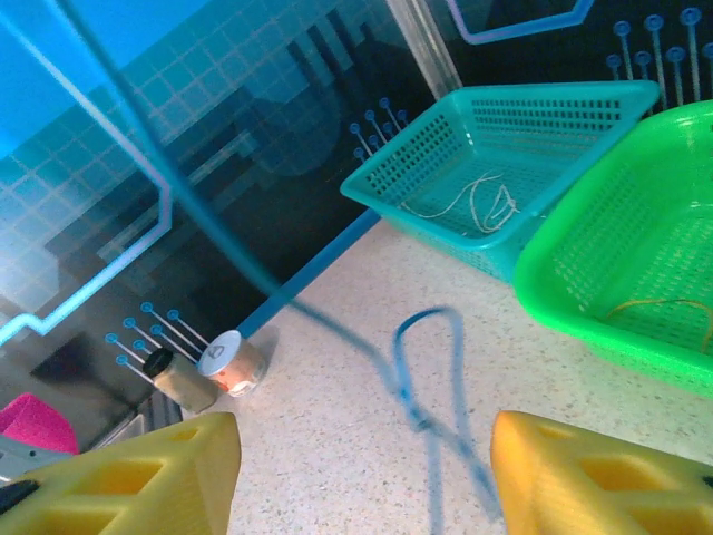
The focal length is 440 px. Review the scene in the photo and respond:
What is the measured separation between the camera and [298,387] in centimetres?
56.3

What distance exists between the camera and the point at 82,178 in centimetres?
61.3

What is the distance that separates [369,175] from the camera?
2.240 ft

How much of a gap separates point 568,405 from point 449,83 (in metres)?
0.637

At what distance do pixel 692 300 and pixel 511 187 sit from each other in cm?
29.6

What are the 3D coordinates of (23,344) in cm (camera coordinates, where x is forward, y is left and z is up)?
(64.2, 49.8, -10.9)

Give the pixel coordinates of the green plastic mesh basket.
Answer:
[579,256]

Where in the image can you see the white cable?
(472,204)

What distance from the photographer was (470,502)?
1.147 feet

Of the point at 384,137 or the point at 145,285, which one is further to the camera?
the point at 384,137

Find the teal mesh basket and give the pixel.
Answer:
[401,167]

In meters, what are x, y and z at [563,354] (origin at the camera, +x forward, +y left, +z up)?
(0.396, -0.187, -0.076)

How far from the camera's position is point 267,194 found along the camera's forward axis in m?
0.739

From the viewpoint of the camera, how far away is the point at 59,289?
0.641 metres

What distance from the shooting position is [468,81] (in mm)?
784

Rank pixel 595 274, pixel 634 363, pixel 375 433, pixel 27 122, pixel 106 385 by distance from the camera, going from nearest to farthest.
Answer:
pixel 634 363, pixel 595 274, pixel 375 433, pixel 27 122, pixel 106 385

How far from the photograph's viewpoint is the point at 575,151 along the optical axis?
555 millimetres

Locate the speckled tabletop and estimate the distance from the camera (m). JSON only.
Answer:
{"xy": [312, 401], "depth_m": 0.530}

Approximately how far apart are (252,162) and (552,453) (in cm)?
70.4

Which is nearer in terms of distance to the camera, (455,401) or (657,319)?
(657,319)

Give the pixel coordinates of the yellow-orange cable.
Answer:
(641,302)

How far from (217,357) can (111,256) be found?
0.238 meters
